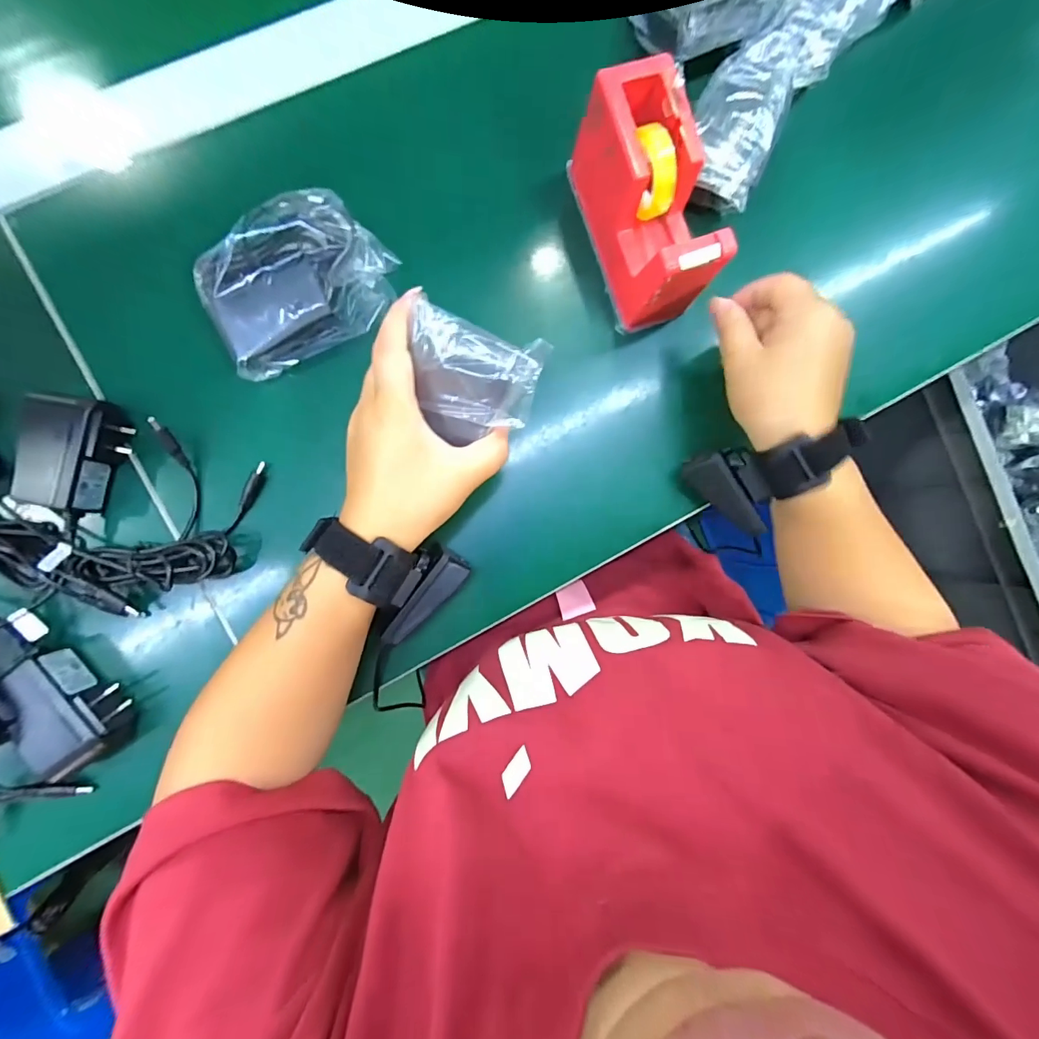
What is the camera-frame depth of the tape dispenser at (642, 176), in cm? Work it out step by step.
Edges: (602, 68), (684, 311)
Actual size across the view ≈ 16.8 cm
Size in the image = √((684 - 602)² + (311 - 68)²) = 256 px
Focal length ≈ 450 px
Depth = focal length · actual size / size in the image = 450 · 16.8 / 256 = 29.5 cm
